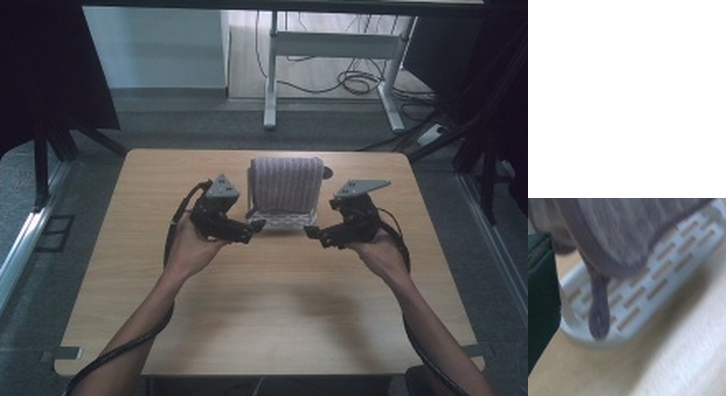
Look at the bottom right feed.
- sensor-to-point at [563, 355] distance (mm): 260
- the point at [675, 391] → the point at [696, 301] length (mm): 68
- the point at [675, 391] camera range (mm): 237
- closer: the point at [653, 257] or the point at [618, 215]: point at [618, 215]
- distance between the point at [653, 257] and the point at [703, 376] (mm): 103
